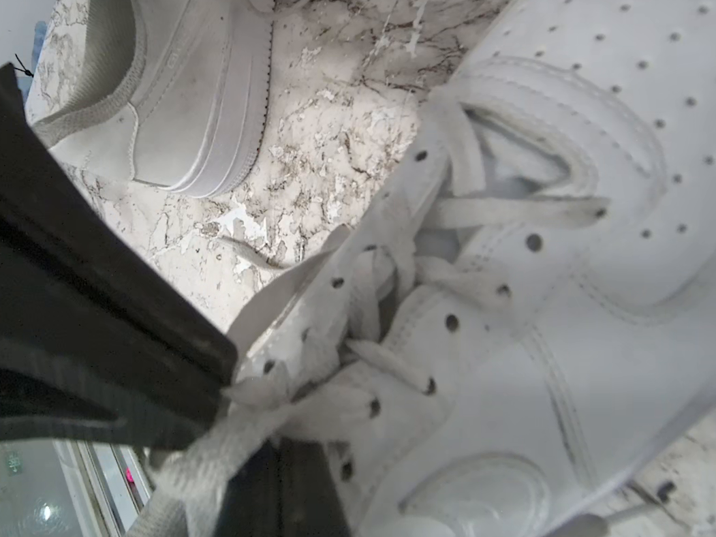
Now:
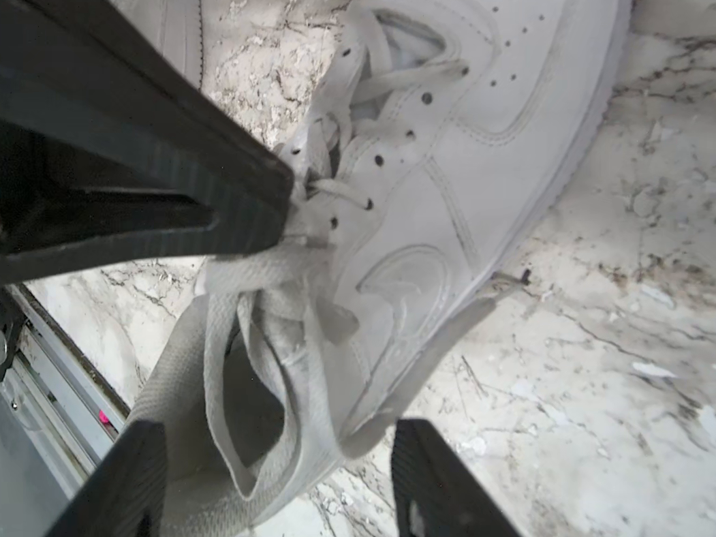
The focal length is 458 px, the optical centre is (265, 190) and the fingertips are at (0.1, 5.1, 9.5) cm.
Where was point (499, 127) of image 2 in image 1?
[650, 298]
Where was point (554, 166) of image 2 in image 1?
out of view
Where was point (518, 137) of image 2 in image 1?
[681, 316]
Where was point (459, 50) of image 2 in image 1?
[593, 182]
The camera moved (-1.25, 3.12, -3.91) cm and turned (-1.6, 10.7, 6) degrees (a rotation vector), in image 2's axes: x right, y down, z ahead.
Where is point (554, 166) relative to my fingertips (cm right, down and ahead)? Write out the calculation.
Same point in image 1: out of view, so can't triangulate
Depth by eye ≈ 16.3 cm
Right of the camera = (x - centre x) × depth / focal length = (554 - 265) × 16.3 / 458 = 10.3 cm
Down from the camera = (y - centre y) × depth / focal length = (166 - 190) × 16.3 / 458 = -0.9 cm
From the fingertips = (right, down, depth) - fingertips = (10.3, -0.9, 16.3) - (0.1, 5.1, 9.5) = (10.2, -6.0, 6.8) cm
Between the fingers? no
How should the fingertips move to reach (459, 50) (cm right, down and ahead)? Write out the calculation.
Same point in image 1: (593, 182)
Lens distortion: small, but non-square pixels can throw off triangulation
Depth by eye ≈ 14.8 cm
Right of the camera ≈ 6.3 cm
Down from the camera ≈ -4.2 cm
From the fingertips = (right, down, depth) - fingertips = (6.3, -4.2, 14.8) - (0.1, 5.1, 9.5) = (6.2, -9.3, 5.3) cm
Between the fingers? no
